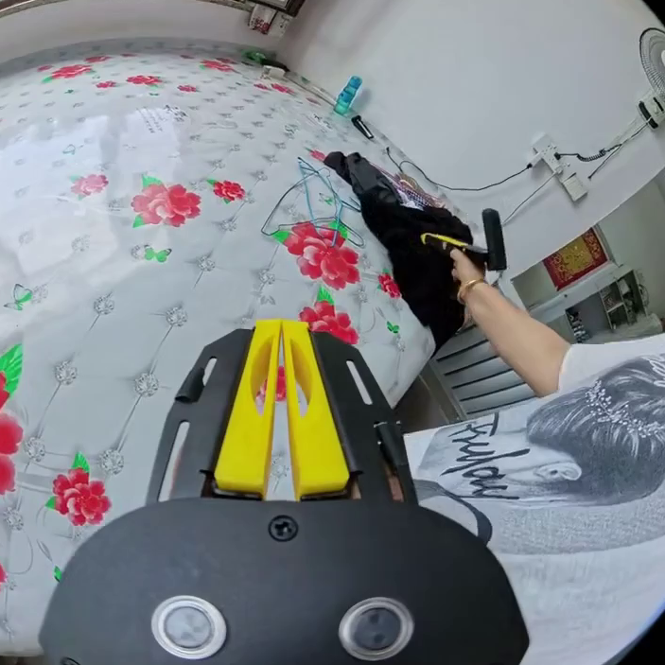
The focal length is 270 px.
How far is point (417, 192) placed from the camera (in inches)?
37.16

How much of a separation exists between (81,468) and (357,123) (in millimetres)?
1638

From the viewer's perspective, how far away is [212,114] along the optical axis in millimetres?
602

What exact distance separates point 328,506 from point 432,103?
60.02 inches

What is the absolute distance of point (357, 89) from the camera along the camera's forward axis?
3.370 feet

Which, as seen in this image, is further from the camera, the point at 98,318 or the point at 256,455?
the point at 98,318

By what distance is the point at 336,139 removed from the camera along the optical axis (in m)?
0.94

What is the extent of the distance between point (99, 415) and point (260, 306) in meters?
0.29

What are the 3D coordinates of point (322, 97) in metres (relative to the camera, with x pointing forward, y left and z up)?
(1.169, 0.004, 1.335)

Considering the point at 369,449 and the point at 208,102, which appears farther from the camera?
the point at 208,102

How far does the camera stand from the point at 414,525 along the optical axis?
0.164ft

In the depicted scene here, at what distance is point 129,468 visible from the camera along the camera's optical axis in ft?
0.74

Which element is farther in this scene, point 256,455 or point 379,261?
point 379,261

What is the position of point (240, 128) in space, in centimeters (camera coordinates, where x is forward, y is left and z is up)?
(63.9, 26.0, 63.2)

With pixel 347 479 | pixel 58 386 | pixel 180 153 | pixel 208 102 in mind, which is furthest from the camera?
pixel 208 102

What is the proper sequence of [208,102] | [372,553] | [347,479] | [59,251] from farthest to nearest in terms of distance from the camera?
1. [208,102]
2. [59,251]
3. [347,479]
4. [372,553]

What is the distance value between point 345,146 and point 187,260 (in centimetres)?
92.0

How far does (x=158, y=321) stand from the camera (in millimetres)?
320

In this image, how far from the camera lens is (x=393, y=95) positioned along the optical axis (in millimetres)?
1029

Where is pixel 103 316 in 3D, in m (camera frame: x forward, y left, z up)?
(0.273, 0.308, 0.020)

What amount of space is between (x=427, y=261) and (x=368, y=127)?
101.7 centimetres

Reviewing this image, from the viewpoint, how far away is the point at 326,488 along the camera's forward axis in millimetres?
64

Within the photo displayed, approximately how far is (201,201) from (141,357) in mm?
339
